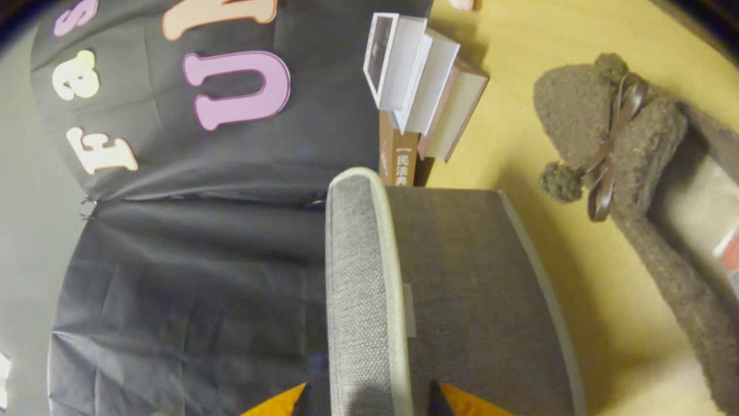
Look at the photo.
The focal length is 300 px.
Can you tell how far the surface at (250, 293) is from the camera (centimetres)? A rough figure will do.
roughly 85 centimetres
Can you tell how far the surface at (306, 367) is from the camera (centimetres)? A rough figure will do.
roughly 71 centimetres
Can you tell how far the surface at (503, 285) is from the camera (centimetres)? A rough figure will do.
roughly 20 centimetres
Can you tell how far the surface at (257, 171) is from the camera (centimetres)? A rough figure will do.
roughly 107 centimetres
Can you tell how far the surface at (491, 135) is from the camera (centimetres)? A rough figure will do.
roughly 32 centimetres
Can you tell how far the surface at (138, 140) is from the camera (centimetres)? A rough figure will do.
roughly 88 centimetres
